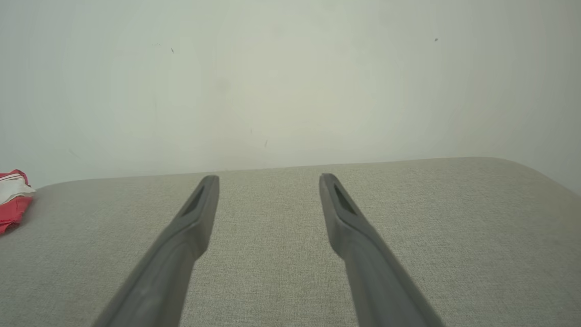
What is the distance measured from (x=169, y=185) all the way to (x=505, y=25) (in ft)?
2.365

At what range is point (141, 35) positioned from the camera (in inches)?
22.07

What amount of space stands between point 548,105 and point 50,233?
3.165 feet

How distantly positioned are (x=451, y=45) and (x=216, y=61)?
1.624ft

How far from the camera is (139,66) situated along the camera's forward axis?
1.921 ft

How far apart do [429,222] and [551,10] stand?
53.4 cm

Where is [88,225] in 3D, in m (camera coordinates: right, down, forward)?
(-0.302, 0.092, 0.350)

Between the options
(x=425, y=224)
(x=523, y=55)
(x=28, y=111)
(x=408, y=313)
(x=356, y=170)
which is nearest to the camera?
(x=408, y=313)

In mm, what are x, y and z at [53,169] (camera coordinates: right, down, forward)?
(-728, 18, 714)

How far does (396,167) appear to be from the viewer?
44.6 cm

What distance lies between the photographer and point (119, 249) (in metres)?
0.296

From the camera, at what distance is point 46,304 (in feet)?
0.766

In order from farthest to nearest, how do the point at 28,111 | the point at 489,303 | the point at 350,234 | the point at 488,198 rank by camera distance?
the point at 28,111 > the point at 488,198 > the point at 489,303 > the point at 350,234

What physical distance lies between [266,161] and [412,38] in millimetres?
415

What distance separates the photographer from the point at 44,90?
626mm

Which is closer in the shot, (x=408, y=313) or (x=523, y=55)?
(x=408, y=313)

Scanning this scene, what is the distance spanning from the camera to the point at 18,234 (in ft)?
1.143

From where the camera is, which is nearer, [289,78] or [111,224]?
[111,224]

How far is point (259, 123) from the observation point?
61.2cm

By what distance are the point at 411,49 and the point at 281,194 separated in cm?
41.4

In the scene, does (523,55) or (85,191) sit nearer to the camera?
(85,191)

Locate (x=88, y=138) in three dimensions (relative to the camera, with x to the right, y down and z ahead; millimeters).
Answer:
(-564, -72, 666)

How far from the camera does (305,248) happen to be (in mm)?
274
